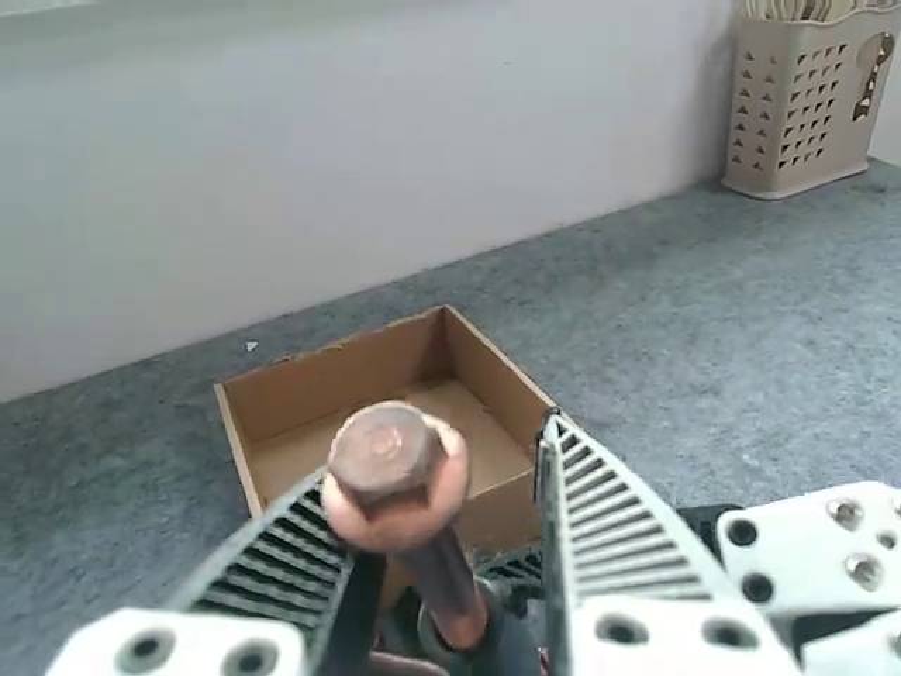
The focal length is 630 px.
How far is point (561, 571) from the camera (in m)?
0.10
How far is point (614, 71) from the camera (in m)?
0.54
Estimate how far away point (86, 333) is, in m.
0.46
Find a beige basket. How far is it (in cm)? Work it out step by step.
Position in the image: (810, 90)
Opposite edges: (732, 89), (880, 104)
Size in pixels = sqrt((880 - 732)**2 + (104 - 89)**2) = 149 px
True size ~ 12.7 cm
Depth = focal length * true size / size in pixels = 630 * 12.7 / 149 = 53.7 cm
